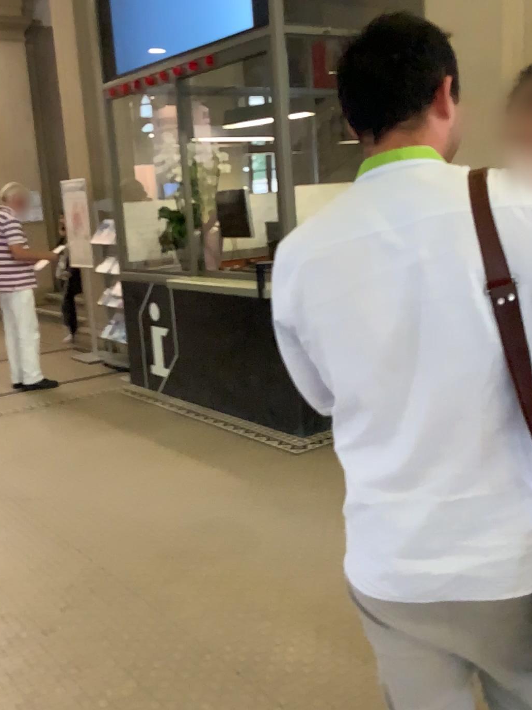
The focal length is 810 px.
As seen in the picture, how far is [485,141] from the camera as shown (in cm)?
463

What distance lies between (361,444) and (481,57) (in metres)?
3.75

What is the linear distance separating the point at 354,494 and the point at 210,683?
1496mm

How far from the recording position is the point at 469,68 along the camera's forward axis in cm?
450

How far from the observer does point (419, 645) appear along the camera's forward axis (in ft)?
4.69

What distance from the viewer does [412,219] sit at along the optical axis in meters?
1.24

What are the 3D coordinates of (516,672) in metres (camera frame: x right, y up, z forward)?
(0.45, -0.57, 1.47)

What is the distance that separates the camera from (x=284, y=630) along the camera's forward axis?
9.64 ft

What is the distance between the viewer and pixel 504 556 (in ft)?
4.31

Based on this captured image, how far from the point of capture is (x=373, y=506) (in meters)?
1.37

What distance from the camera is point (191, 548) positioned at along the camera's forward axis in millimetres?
3673

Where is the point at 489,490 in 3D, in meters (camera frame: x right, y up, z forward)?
(0.35, -0.21, 1.29)

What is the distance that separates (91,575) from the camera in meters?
3.46

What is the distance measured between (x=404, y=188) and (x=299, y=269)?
21 cm

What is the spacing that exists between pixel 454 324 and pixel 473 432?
18 cm

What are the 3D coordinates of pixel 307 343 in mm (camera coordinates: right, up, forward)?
(70, 20, 1373)

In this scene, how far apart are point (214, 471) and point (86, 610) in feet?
5.27
